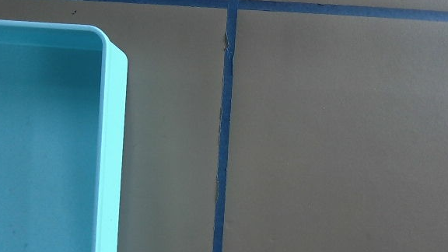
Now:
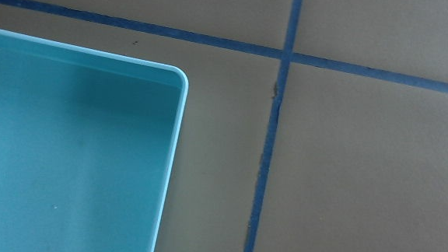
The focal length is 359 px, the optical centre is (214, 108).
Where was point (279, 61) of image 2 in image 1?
[226, 10]
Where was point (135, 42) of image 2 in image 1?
[74, 11]
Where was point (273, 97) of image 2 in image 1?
[224, 49]
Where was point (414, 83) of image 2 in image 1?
[368, 14]
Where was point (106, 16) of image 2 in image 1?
out of view
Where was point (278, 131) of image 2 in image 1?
[235, 82]
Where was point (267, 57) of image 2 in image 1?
[213, 8]
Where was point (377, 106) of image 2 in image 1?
[332, 43]
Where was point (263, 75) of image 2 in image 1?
[211, 28]
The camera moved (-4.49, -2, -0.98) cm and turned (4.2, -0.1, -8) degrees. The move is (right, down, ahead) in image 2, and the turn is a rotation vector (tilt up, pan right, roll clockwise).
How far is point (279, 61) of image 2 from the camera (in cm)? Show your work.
In image 1: (226, 10)
Lens distortion: small
With the camera's turn undone = (226, 10) rotated by (-4.2, 0.1, 8) degrees = (238, 40)
Parallax in x = 238 - 279 = -41 px
Pixels from centre = 238 - 214 = 24 px
Depth = (focal length * move right - pixels from centre * move ahead) / parallax = (359 * (-4.49) - 24 * (-0.98)) / (-41) = (-1611.91 - (-23.52)) / (-41) = -1588.39 / (-41) = 38.7 cm
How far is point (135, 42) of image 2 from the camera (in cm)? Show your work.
In image 1: (74, 11)
Lens distortion: small
With the camera's turn undone = (74, 11) rotated by (-4.2, 0.1, 8) degrees = (90, 21)
Parallax in x = 90 - 135 = -45 px
Pixels from centre = 90 - 214 = -124 px
Depth = (focal length * move right - pixels from centre * move ahead) / parallax = (359 * (-4.49) - (-124) * (-0.98)) / (-45) = (-1611.91 - 121.52) / (-45) = -1733.43 / (-45) = 38.5 cm
